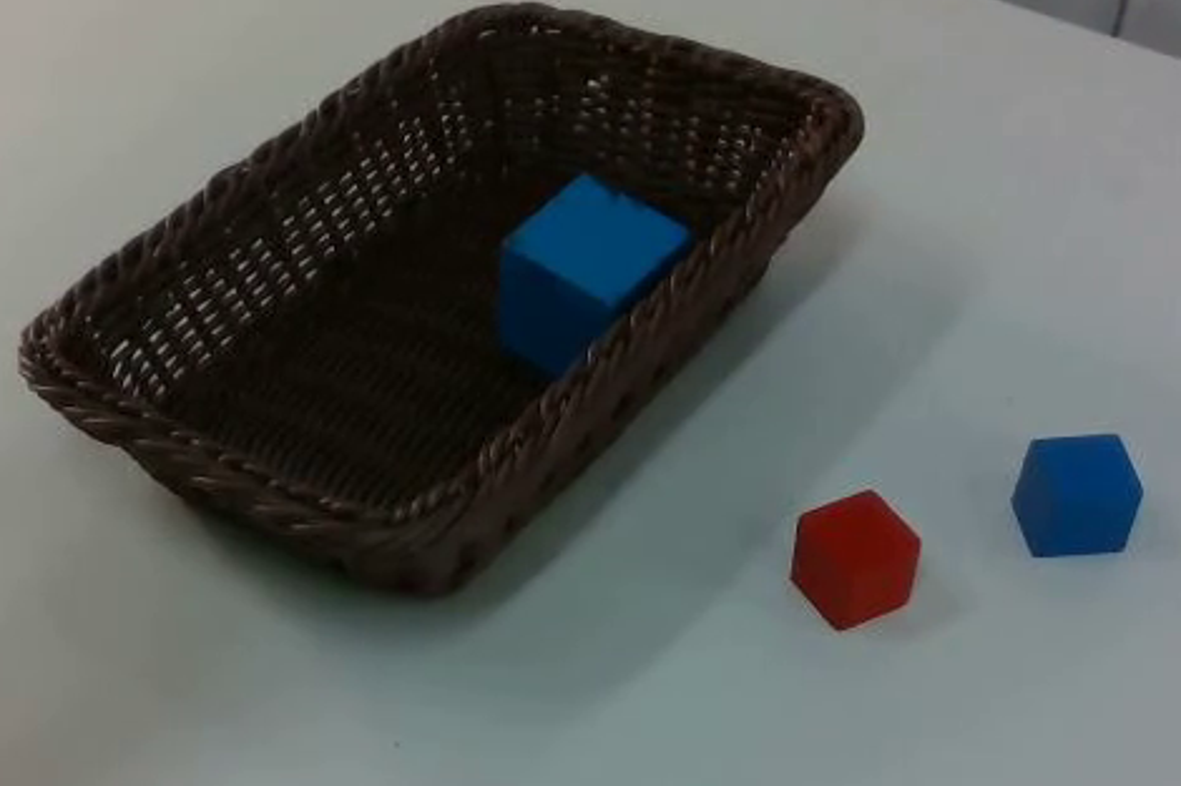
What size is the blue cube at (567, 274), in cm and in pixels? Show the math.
Actual size ≈ 7.2 cm
Opposite edges: (500, 344), (639, 202)
Size in the image = √((639 − 500)² + (344 − 202)²) = 199 px
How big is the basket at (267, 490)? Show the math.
Actual size ≈ 27.7 cm
Opposite edges: (193, 506), (683, 37)
Size in the image = √((683 − 193)² + (506 − 37)²) = 678 px
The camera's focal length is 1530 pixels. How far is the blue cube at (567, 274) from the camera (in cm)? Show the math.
Distance = focal length × actual size ÷ size in the image = 1530 × 7.2 ÷ 199 = 55.4 cm
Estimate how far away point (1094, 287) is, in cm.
60.9
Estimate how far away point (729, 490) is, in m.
0.548
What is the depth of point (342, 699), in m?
0.497
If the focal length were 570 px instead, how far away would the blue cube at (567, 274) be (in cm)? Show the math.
Distance = focal length × actual size ÷ size in the image = 570 × 7.2 ÷ 199 = 20.6 cm
